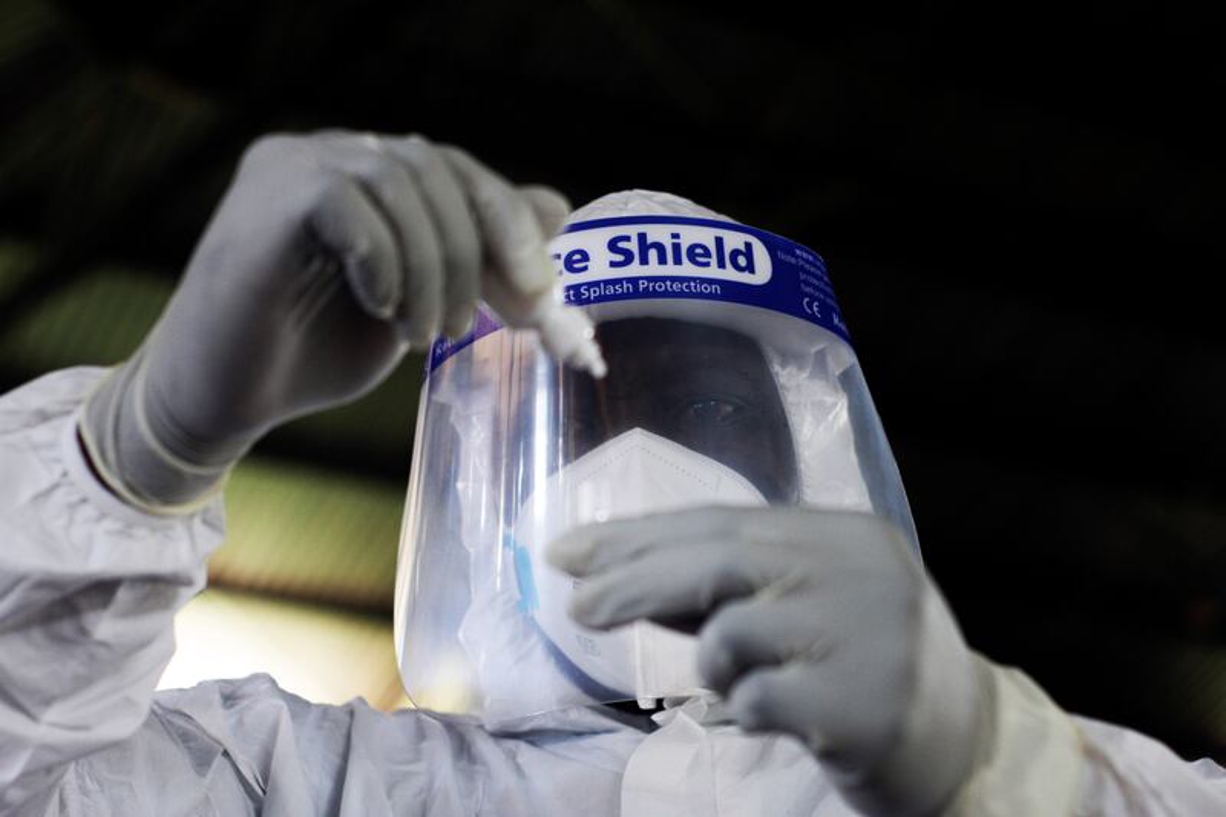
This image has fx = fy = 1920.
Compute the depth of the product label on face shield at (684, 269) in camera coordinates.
98.3 cm.
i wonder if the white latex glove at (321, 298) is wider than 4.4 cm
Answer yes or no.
Yes.
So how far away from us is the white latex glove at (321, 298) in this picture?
75.1 cm.
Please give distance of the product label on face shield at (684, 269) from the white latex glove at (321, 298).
27.8 cm.
